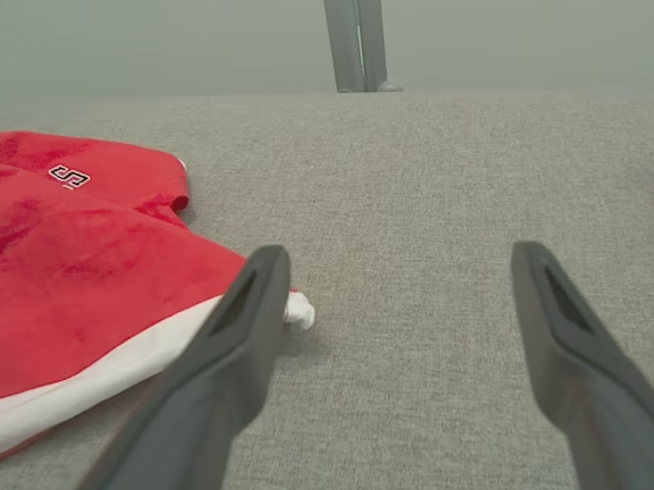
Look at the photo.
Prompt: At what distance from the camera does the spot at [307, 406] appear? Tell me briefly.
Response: Roughly 8.1 inches from the viewpoint.

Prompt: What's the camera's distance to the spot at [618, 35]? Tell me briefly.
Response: 24.1 inches.

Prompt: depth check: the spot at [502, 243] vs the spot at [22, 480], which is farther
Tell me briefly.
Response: The spot at [502, 243].

